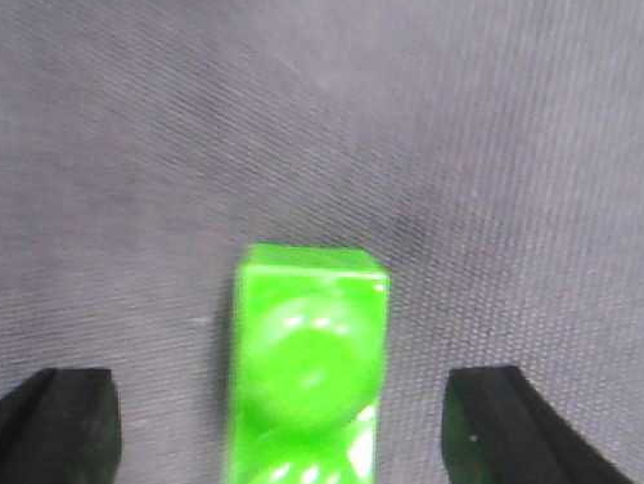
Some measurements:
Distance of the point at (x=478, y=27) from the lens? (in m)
0.169 metres
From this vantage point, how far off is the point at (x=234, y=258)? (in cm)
17.1 centimetres
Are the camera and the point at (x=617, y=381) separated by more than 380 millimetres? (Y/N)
N
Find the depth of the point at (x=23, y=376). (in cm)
17.1 centimetres
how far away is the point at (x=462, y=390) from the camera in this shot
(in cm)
10.6 centimetres
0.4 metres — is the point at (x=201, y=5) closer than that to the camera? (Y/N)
Y
